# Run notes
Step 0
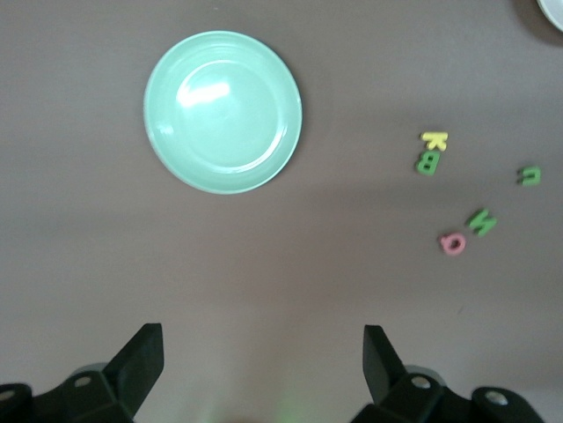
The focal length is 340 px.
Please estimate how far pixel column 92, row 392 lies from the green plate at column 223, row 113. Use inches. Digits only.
15.7

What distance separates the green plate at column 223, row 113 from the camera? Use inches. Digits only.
17.8

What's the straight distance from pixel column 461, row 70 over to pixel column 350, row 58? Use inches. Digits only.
5.7

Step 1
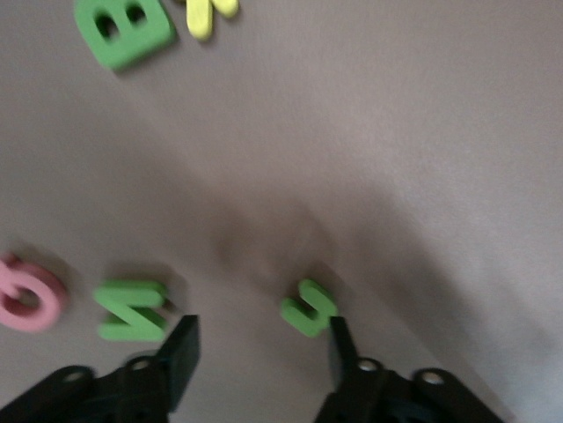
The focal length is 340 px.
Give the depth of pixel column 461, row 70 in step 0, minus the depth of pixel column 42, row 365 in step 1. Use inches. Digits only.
10.1

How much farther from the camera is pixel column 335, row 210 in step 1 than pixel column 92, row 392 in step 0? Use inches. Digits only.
2.4

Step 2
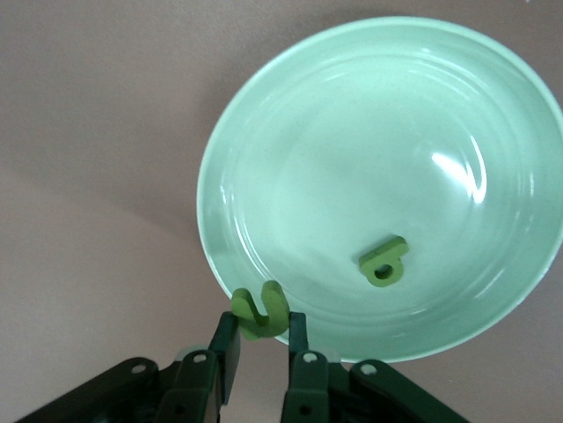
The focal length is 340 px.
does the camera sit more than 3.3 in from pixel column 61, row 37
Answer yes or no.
yes

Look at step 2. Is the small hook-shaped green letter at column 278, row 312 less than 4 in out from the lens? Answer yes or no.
no

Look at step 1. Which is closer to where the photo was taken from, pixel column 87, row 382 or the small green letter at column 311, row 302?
pixel column 87, row 382

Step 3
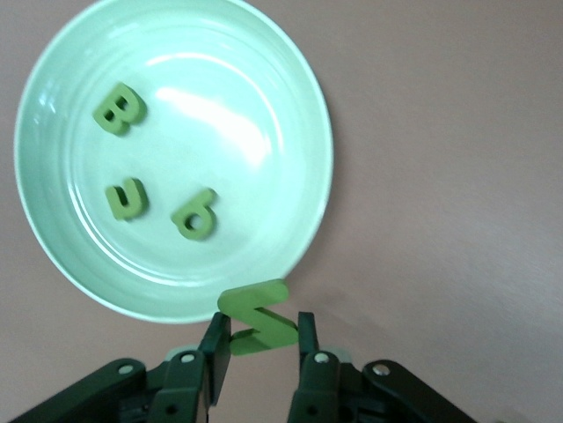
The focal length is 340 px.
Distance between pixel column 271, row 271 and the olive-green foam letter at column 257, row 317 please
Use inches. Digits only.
1.8

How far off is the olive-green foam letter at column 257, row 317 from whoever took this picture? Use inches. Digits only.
6.1

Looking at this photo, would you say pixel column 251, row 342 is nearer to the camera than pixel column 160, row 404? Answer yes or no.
no

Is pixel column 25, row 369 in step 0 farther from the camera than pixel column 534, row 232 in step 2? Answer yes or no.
yes

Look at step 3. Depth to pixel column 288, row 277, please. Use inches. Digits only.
8.8

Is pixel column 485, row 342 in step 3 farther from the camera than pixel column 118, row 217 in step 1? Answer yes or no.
yes

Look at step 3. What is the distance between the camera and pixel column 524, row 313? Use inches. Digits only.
8.1

